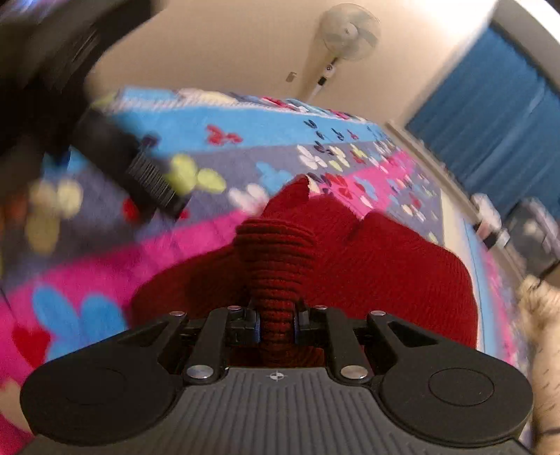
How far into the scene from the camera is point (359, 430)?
0.038m

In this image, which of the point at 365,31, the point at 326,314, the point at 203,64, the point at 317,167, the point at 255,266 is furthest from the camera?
the point at 365,31

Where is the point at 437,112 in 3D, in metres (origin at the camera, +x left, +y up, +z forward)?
(-1.559, 1.188, 2.003)

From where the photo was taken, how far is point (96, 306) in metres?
0.144

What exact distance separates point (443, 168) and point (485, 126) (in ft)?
2.245

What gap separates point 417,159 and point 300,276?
2.055 metres

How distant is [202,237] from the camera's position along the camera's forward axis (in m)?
0.234

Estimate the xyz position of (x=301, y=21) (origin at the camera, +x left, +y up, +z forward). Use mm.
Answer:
(-162, 1415, 1321)

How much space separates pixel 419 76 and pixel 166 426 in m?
2.189

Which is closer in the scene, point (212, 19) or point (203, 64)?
point (212, 19)

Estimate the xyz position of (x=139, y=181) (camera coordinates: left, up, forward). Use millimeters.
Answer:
(77, 29, 131)

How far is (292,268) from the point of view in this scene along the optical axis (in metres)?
0.119

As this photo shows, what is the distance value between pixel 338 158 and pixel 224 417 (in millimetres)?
611

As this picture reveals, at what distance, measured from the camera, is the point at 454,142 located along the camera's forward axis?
78.90 inches

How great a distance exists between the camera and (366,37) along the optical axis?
135.0 cm

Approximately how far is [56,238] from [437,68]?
2213 mm

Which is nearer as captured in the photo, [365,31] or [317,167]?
[317,167]

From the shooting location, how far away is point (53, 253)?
14.2 cm

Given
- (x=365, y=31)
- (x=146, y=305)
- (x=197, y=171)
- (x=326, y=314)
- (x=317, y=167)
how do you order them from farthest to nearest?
(x=365, y=31) → (x=317, y=167) → (x=197, y=171) → (x=146, y=305) → (x=326, y=314)

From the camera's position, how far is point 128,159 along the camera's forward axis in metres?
0.120

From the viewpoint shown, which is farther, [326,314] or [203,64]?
[203,64]

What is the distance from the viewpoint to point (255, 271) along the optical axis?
0.119 metres

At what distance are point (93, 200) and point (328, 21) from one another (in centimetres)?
195.0
